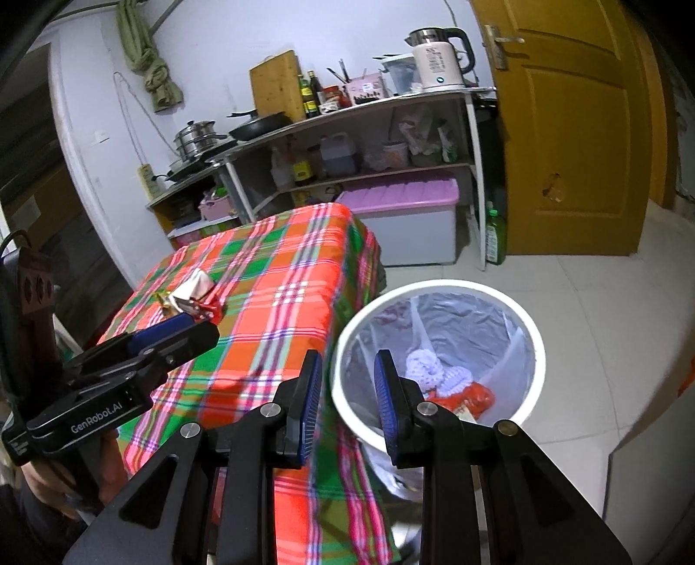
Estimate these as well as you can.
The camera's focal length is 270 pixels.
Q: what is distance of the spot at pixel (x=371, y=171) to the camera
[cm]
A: 116.4 centimeters
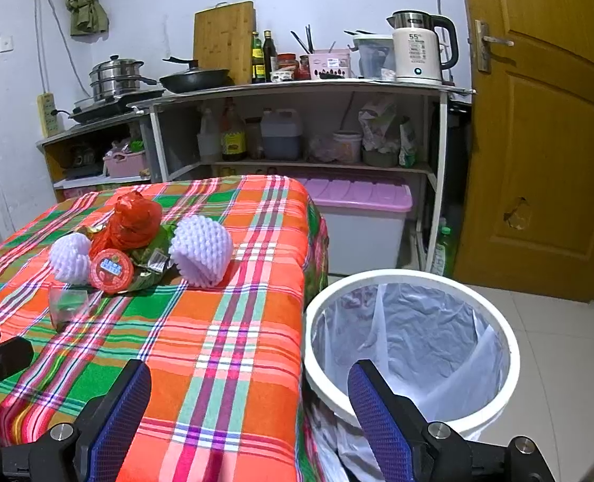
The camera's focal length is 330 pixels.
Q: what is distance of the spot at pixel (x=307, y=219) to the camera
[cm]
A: 51.9 centimeters
